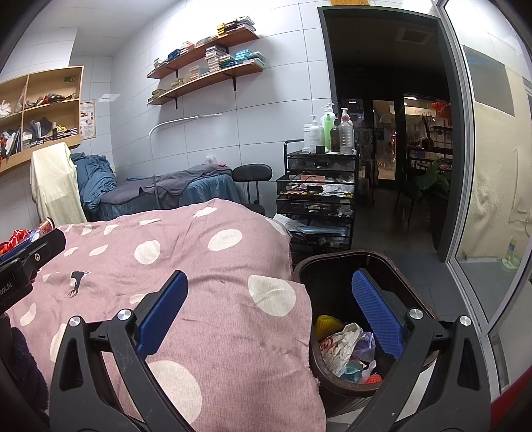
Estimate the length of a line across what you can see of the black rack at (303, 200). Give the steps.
Real size ≈ 33.4 cm
Edges: (276, 200), (355, 207)
Size in pixels = √((355 - 276)² + (207 - 200)²) = 79 px
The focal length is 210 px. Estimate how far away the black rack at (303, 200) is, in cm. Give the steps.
Depth = focal length · real size / size in pixels = 210 · 33.4 / 79 = 88.8 cm
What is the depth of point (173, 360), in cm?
14.1
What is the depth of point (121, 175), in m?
2.396
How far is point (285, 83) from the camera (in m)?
1.247
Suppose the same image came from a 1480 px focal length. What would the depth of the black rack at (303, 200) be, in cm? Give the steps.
Depth = focal length · real size / size in pixels = 1480 · 33.4 / 79 = 625.7 cm
